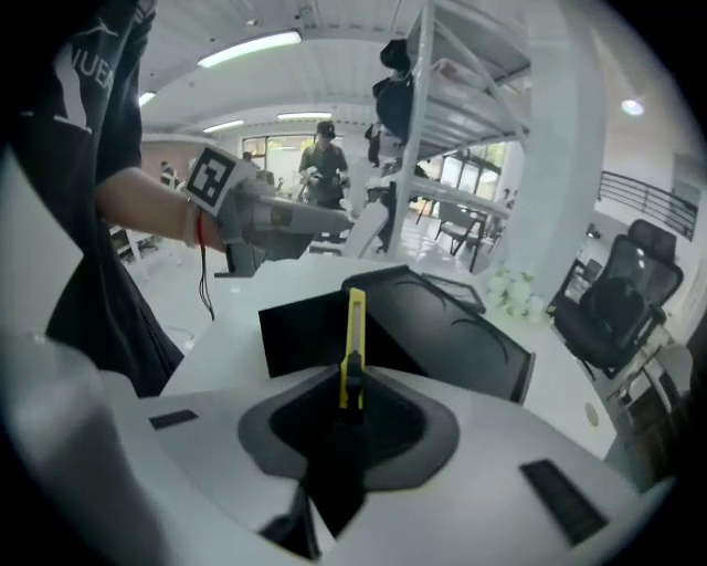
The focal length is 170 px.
Question: Pixel column 466, row 362 or the black box seen at column 442, row 322: which one is farther away from the camera?
a) pixel column 466, row 362 b) the black box seen at column 442, row 322
Answer: b

Question: Distance from the black box seen at column 442, row 322 to pixel column 487, row 291?
a) 1426 mm b) 683 mm c) 156 mm d) 327 mm
Answer: d

Question: Report the point-to-point distance between pixel column 217, row 205 and pixel column 466, row 362.
a) 436 mm b) 301 mm c) 630 mm
Answer: b

Question: In terms of depth, which comes first from the camera: pixel column 217, row 205 or pixel column 306, row 308?
a) pixel column 217, row 205 b) pixel column 306, row 308
Answer: a

